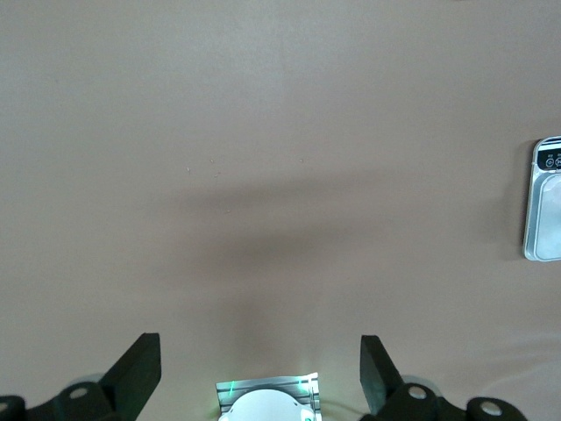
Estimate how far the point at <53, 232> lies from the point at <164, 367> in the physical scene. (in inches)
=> 12.3 in.
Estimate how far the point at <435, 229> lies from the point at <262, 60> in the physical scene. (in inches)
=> 15.0 in.
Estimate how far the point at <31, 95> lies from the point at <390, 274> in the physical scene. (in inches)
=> 24.3 in.
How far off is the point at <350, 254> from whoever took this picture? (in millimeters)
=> 573 mm.
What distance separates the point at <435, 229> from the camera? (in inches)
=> 22.2 in.
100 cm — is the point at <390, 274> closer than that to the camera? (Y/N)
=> Y.
